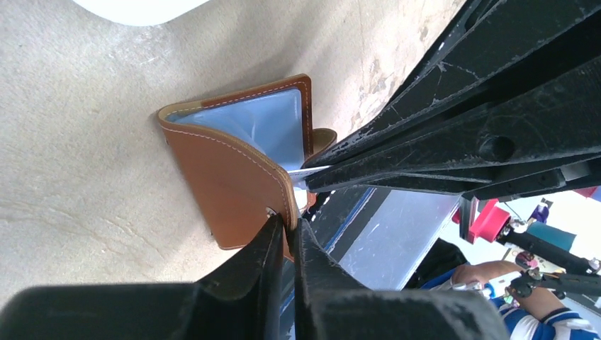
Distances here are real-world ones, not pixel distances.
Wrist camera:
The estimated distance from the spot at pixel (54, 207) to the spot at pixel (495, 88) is 0.176 meters.
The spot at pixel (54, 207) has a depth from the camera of 0.129 meters.
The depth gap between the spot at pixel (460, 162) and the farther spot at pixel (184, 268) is 0.102 meters.
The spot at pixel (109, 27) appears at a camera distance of 0.114 meters.
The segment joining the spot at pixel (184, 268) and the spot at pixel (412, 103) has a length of 0.175 meters.
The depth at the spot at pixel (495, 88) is 0.095 meters.
